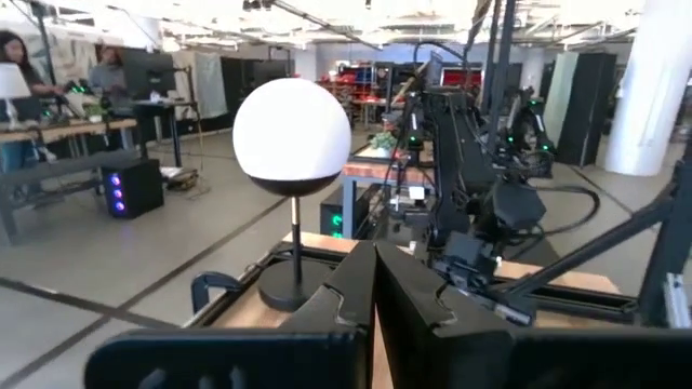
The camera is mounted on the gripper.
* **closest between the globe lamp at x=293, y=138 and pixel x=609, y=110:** the globe lamp at x=293, y=138
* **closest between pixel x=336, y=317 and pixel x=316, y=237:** pixel x=336, y=317
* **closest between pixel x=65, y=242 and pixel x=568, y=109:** pixel x=65, y=242
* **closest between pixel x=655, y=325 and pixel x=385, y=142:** pixel x=655, y=325
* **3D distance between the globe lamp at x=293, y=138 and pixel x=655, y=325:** 2 ft
